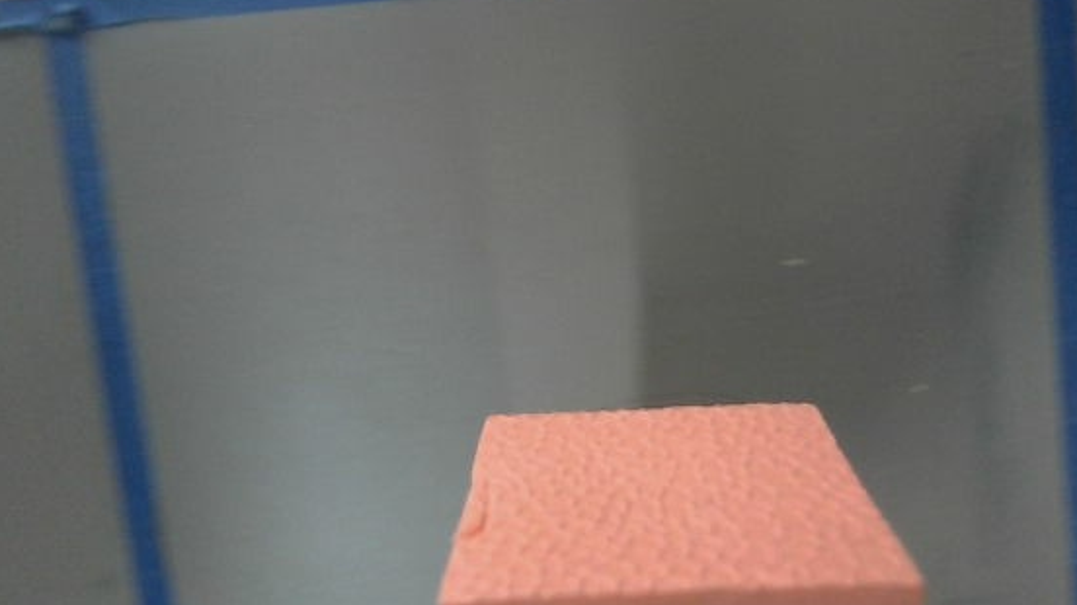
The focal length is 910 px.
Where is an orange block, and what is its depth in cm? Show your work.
Location: (674, 580)
Opposite edges: (445, 577), (917, 577)
Size in pixels = 917 − 445 = 472 px
True size ≈ 5.9 cm
Distance from the camera = focal length × true size / size in pixels = 910 × 5.9 / 472 = 11.4 cm
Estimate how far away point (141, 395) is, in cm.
23.4
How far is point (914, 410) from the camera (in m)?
0.228
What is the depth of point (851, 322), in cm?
22.6
